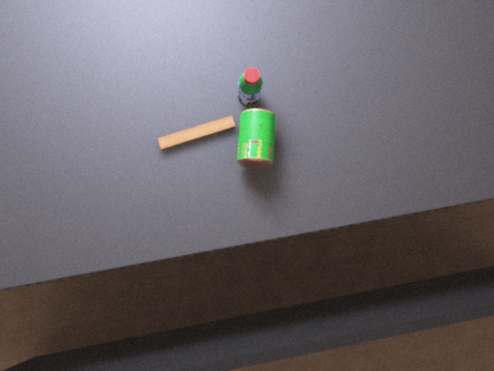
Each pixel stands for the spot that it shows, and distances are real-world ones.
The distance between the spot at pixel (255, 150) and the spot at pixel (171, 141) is 18.7 centimetres.
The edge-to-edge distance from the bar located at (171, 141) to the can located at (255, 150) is 1.5 centimetres.
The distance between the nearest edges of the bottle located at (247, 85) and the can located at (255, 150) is 2.8 centimetres.
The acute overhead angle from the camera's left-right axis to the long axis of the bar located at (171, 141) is 19°.
